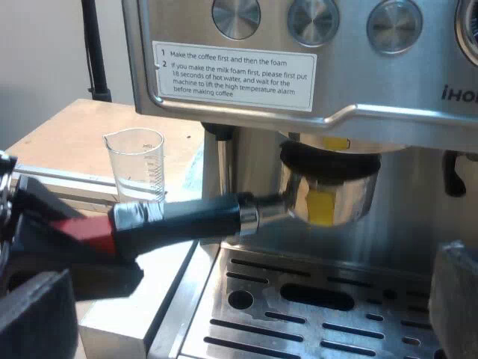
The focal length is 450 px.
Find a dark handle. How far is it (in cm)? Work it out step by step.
Position in the image: (187, 217)
Opposite edges: (113, 233), (239, 213)
Span in the image = sqrt((239 - 113)^2 + (233 - 213)^2) = 128 px
Real span ≈ 7.1 cm
Distance = focal length * real span / span in the image = 450 * 7.1 / 128 = 25.0 cm
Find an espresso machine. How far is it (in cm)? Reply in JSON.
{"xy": [299, 45], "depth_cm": 18.3}
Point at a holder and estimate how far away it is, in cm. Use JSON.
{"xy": [328, 196], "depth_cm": 25.0}
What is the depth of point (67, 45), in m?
1.256
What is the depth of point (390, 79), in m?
0.183
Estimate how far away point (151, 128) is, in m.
0.701
